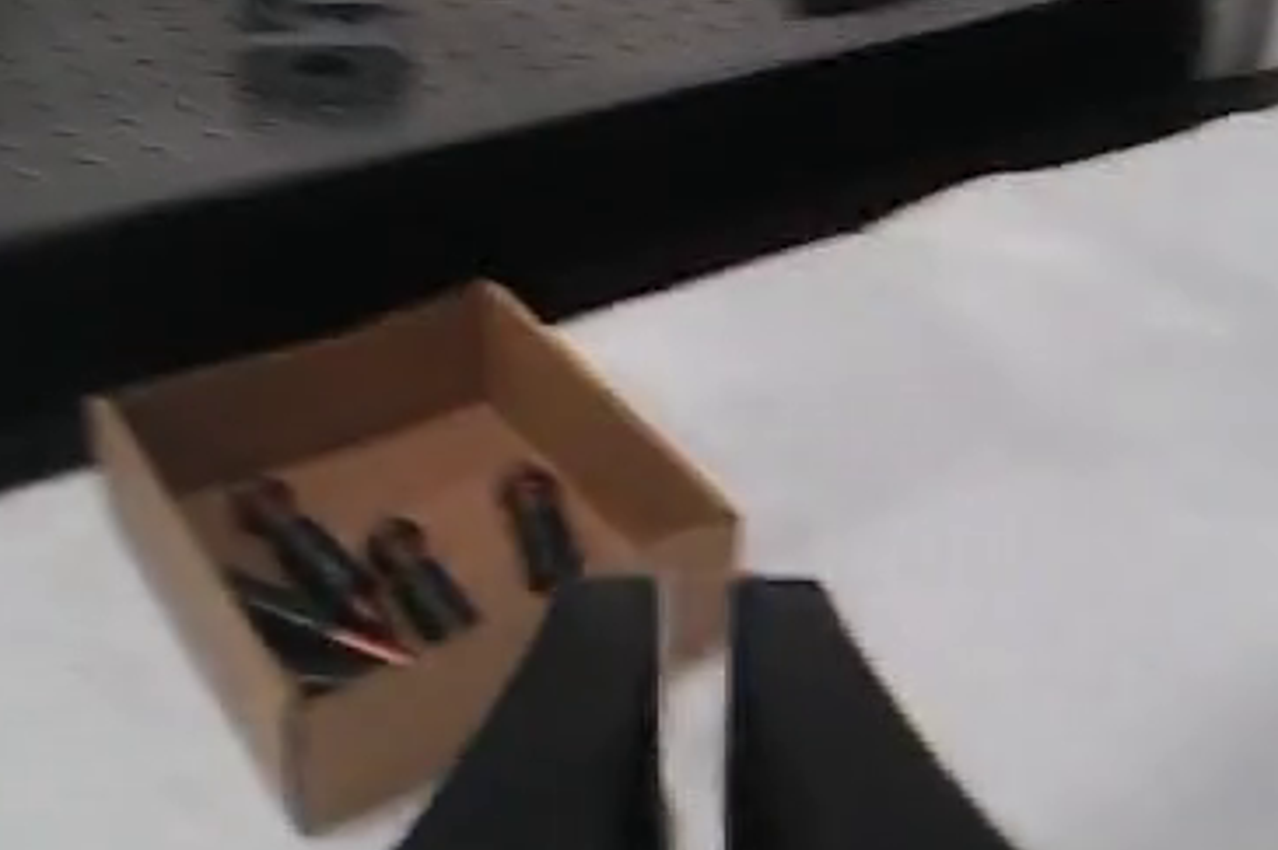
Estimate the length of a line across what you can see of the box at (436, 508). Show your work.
Physical span ≈ 15.4 cm
Edge pixels: (180, 629), (636, 415)
Span in pixels = √((636 - 180)² + (629 - 415)²) = 504 px
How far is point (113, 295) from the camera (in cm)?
64.2
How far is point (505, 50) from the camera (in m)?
0.774
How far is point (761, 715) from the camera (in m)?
0.095
